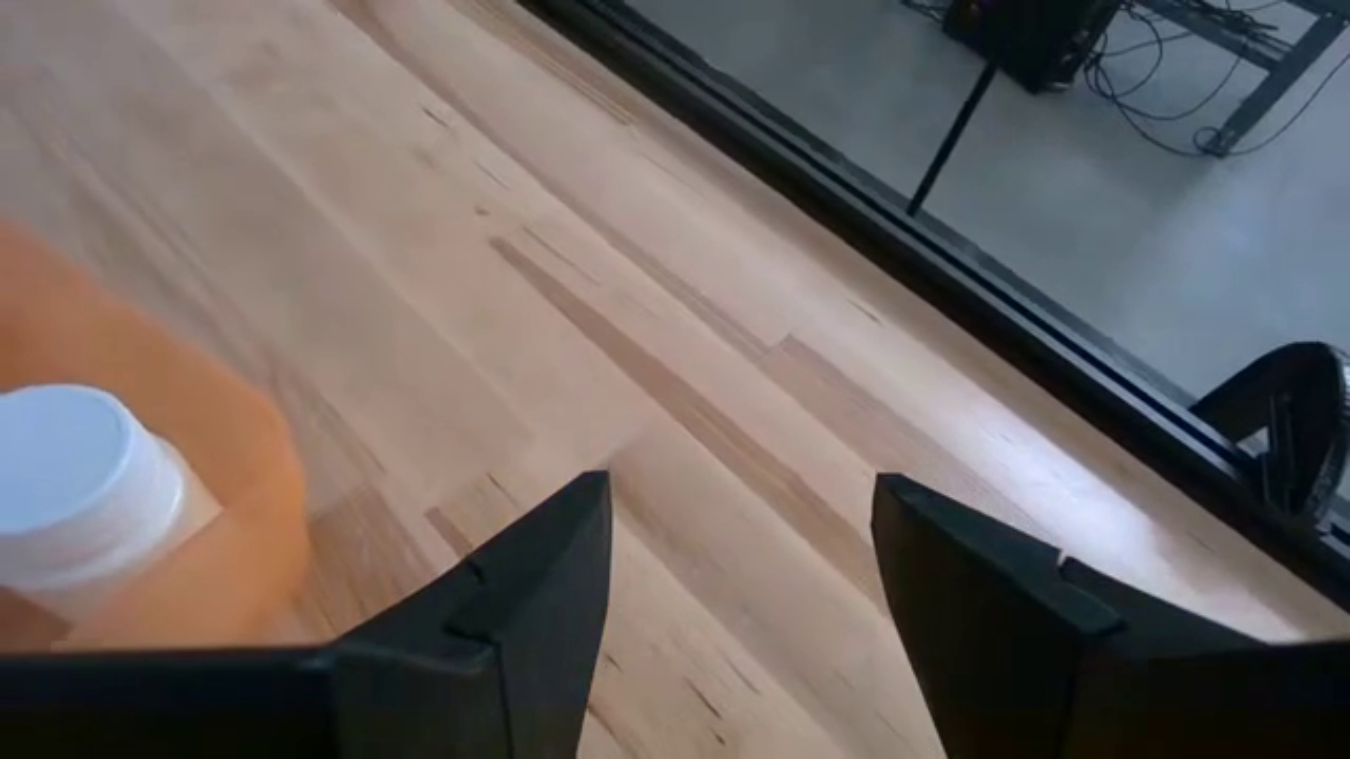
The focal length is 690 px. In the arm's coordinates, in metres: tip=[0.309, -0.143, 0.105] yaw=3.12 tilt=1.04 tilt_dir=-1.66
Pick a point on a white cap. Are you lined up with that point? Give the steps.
White cap: at (91, 477)
Going straight down, the gripper lands at: (675, 693)
Gap right in the picture ≈ -0.125 m
Gap up in the picture ≈ 0.014 m
Picture right, in the arm's axes = (cos(yaw), sin(yaw)) = (cos(3.12), sin(3.12)) = (-1.000, 0.022)
Picture up, in the arm's axes = (-sin(yaw), cos(yaw)) = (-0.022, -1.000)
Move = gap right × picture right + gap up × picture up = -0.125 × (-1.000, 0.022) + 0.014 × (-0.022, -1.000) = (0.125, -0.017) m
Goal = tip + move = (0.309, -0.143) + (0.125, -0.017) = (0.434, -0.160) m
Distance to move = √(0.125² + (-0.017)²) = 0.126 m
Lined up (within 0.02 m)? 0.126 ≥ 0.02, so no
